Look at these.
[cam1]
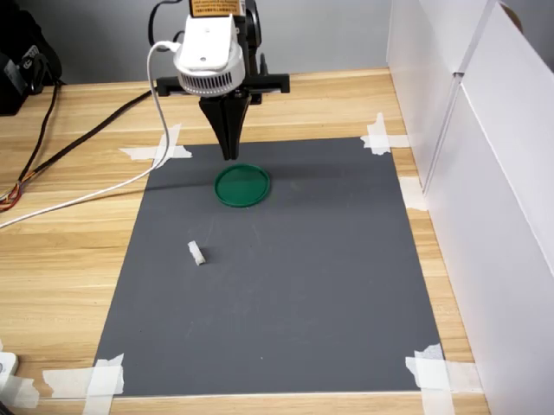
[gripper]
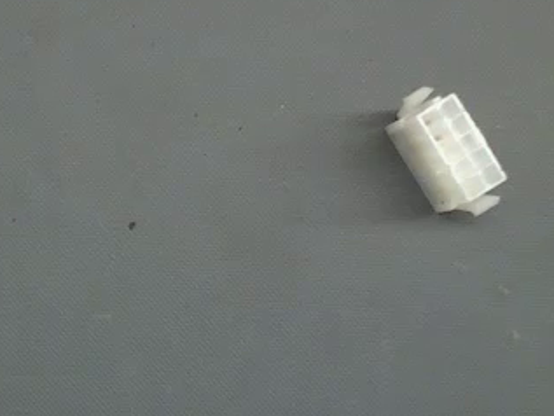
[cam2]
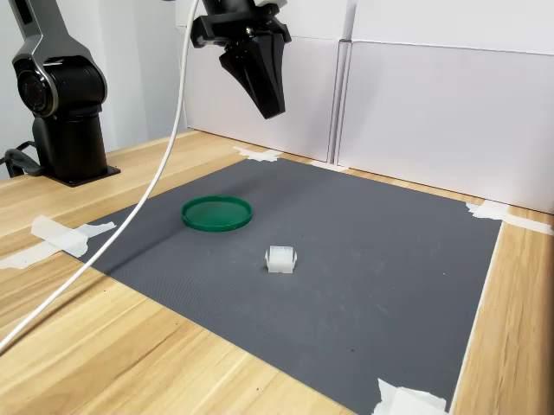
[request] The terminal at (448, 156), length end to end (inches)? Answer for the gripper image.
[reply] approx. 1.3 inches
